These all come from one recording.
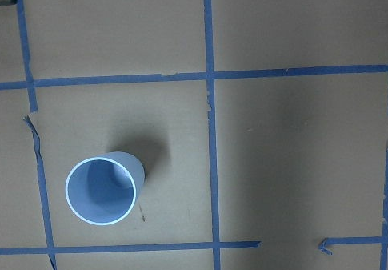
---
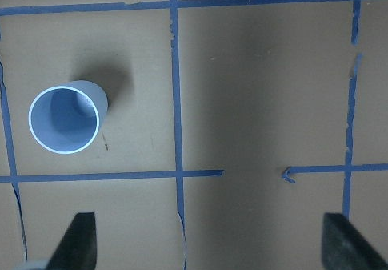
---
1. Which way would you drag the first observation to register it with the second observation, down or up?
Up
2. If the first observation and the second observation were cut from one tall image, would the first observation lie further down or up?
Up
